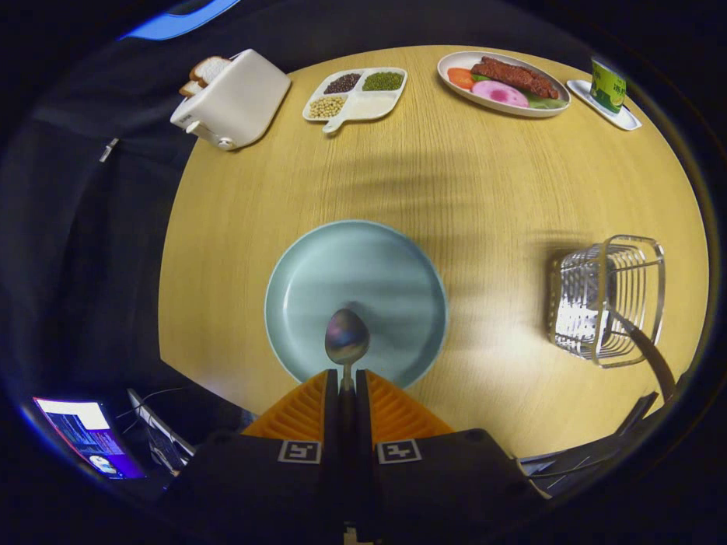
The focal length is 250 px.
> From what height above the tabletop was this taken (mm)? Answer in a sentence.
The lens's height over the tabletop is 261 millimetres.
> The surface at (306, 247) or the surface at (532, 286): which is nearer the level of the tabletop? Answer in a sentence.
Of the surface at (306, 247) and the surface at (532, 286), the surface at (532, 286) is lower.
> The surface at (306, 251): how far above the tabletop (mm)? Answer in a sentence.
Measured up from the tabletop, the surface at (306, 251) is at 19 millimetres.
